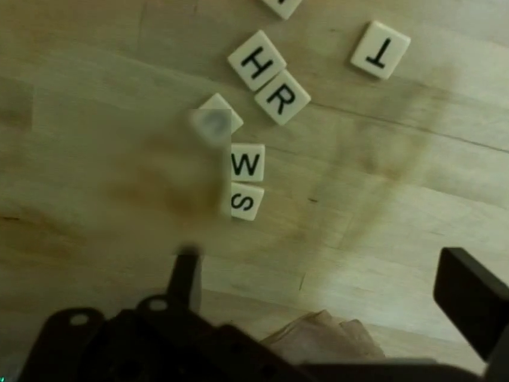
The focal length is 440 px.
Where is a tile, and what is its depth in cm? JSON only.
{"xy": [256, 60], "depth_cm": 18.7}
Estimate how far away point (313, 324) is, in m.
0.27
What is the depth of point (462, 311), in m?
0.14
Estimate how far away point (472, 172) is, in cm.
21.7
